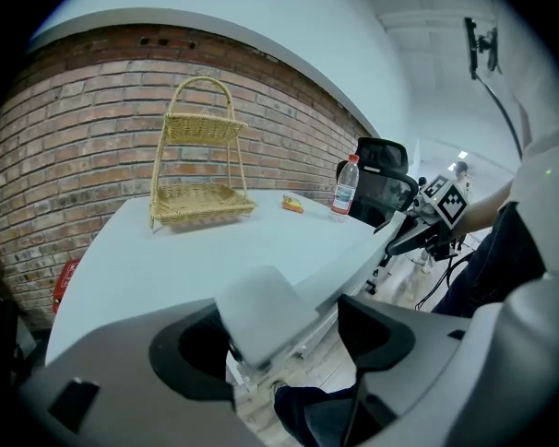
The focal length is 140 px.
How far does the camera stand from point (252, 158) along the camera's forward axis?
0.646m

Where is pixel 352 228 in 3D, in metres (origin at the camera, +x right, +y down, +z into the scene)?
(0.245, 0.014, 0.433)

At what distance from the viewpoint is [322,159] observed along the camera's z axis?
93.2 cm

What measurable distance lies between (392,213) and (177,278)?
931mm

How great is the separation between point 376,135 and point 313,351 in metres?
1.923

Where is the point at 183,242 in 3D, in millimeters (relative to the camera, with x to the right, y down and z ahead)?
(-179, 35, 231)

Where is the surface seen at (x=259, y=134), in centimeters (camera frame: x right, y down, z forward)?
(-9.8, -43.2, 61.1)

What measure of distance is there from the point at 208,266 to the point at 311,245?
0.670ft

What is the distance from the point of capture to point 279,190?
812 mm

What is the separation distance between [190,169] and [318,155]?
78.3cm

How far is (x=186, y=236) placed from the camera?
0.251 m

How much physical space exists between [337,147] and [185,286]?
120.6cm

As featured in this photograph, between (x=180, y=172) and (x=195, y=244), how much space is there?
0.427 metres

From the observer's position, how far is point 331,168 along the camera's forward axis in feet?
3.395

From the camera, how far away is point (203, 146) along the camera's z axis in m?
0.495

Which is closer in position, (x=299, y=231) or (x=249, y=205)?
(x=249, y=205)

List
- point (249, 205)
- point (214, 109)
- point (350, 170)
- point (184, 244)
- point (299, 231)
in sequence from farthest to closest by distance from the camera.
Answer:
1. point (214, 109)
2. point (350, 170)
3. point (299, 231)
4. point (249, 205)
5. point (184, 244)

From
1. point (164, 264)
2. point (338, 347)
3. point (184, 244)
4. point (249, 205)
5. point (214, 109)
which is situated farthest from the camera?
point (338, 347)

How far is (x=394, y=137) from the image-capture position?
136.8 cm

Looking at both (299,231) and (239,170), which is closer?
(299,231)

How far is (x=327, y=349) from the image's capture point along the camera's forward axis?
2.137ft

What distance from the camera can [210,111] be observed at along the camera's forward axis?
449 millimetres

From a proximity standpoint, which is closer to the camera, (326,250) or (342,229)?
(326,250)
